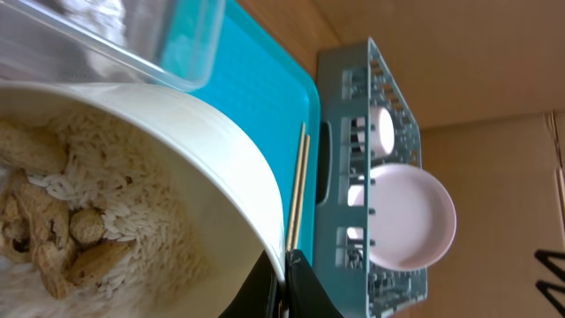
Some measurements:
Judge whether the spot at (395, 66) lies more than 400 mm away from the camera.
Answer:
yes
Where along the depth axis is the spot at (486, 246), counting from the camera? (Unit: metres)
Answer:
0.916 m, roughly.
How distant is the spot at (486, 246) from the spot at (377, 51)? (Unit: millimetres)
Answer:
Somewhere around 767 mm.
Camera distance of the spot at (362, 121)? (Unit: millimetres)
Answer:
Looks like 487 mm.
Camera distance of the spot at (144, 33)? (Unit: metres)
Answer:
It's roughly 0.261 m from the lens.
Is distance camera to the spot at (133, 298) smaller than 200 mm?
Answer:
yes
